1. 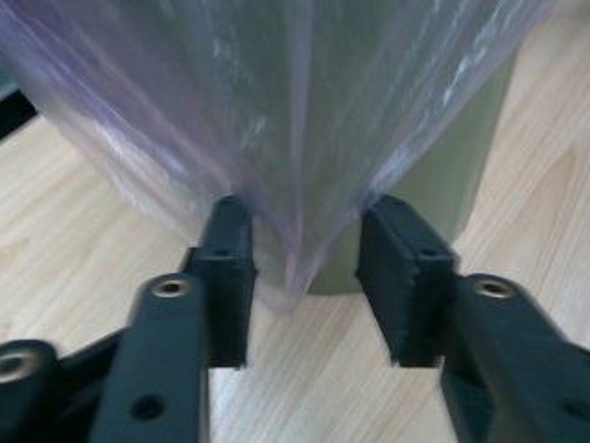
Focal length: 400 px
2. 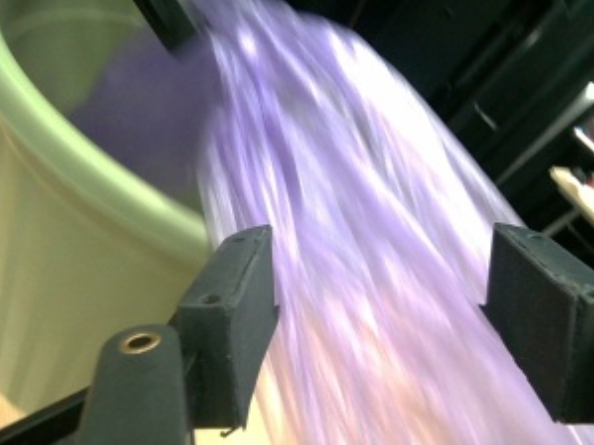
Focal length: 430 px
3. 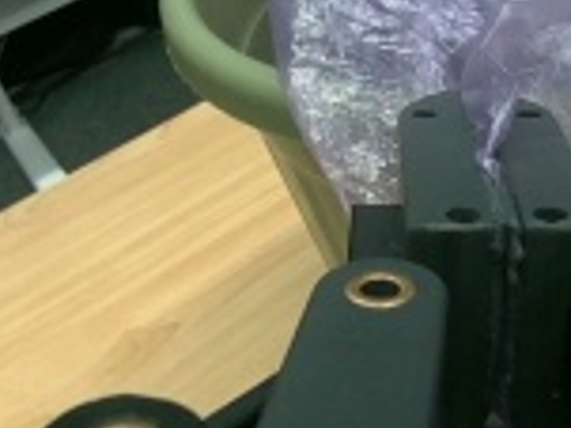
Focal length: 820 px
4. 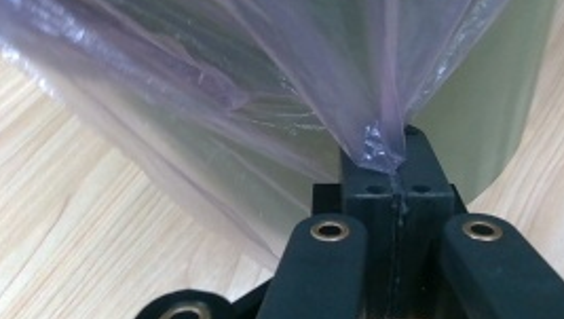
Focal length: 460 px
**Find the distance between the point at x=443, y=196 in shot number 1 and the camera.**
It's about 16.8 centimeters away.

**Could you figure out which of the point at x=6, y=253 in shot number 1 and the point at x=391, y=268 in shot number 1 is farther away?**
The point at x=6, y=253 in shot number 1, I'd say.

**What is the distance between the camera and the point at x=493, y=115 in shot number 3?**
11.6 centimeters, roughly.

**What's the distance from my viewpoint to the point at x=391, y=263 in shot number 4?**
About 8.6 centimeters from the camera.

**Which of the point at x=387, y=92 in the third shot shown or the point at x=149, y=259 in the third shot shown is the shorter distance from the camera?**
That would be the point at x=387, y=92 in the third shot shown.

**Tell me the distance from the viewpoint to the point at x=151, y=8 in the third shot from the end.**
The depth is 17.8 centimeters.

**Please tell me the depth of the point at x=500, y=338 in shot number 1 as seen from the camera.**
The point at x=500, y=338 in shot number 1 sits about 6.2 centimeters away.

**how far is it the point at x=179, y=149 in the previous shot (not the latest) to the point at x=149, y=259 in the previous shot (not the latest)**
Around 10.3 centimeters, point to point.

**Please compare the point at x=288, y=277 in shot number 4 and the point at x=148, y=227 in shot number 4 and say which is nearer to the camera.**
Pretty sure it's the point at x=288, y=277 in shot number 4.

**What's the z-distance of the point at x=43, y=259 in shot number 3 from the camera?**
Maybe 48.5 centimeters.

